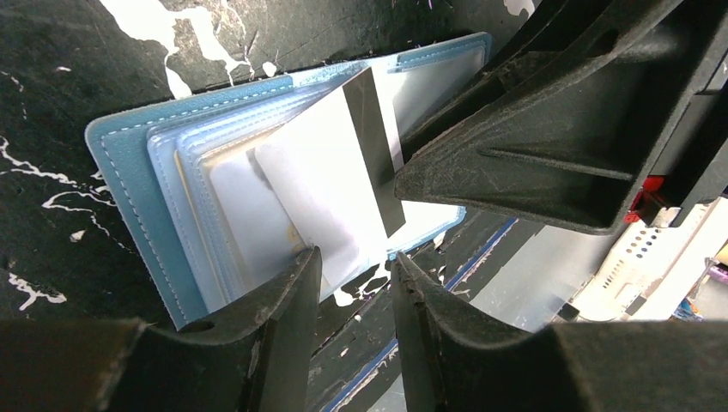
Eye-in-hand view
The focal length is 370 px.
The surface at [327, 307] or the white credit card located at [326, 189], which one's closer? The white credit card located at [326, 189]
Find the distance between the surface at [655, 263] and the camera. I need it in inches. 23.5 inches
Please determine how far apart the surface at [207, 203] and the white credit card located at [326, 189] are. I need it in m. 0.044 metres
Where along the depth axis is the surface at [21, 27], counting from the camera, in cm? 7.6 centimetres
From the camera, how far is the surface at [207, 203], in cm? 11.7 centimetres
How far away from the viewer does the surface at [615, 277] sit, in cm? 66.5 centimetres
